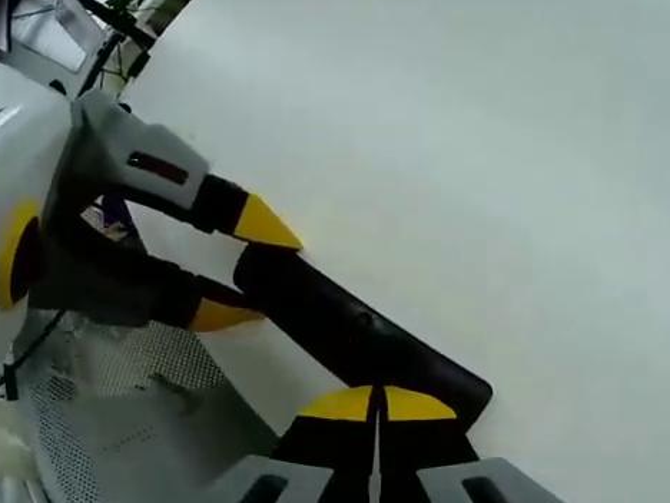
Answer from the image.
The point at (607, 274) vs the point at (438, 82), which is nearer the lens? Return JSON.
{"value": "point at (607, 274)"}
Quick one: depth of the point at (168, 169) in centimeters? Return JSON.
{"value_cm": 10.5}
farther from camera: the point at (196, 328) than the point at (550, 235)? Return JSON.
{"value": true}
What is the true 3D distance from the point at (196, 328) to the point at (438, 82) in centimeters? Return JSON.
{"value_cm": 19.0}
